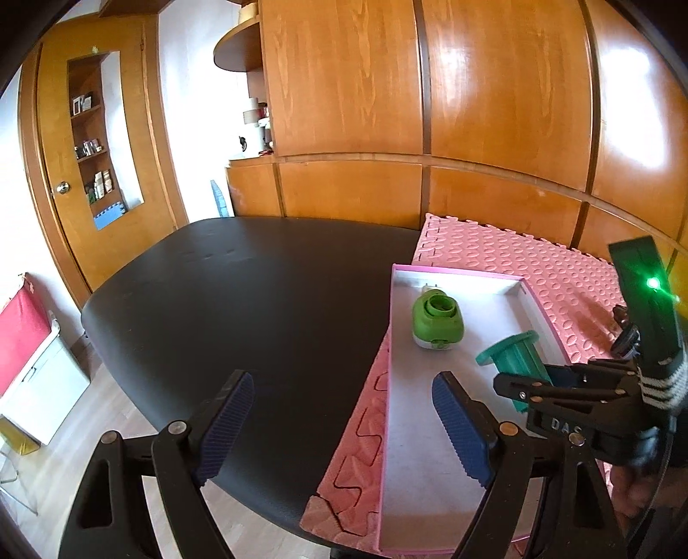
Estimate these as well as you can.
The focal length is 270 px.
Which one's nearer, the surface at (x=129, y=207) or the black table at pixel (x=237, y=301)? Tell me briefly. The black table at pixel (x=237, y=301), by the look of it.
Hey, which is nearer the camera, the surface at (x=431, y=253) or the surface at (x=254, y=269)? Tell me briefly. Closer: the surface at (x=431, y=253)
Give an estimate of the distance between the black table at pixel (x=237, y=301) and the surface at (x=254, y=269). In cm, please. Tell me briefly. ~9.9 centimeters
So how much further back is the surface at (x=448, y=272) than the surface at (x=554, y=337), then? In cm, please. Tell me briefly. Approximately 9.7 centimeters.
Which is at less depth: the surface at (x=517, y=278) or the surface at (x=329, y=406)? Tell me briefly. That's the surface at (x=329, y=406).
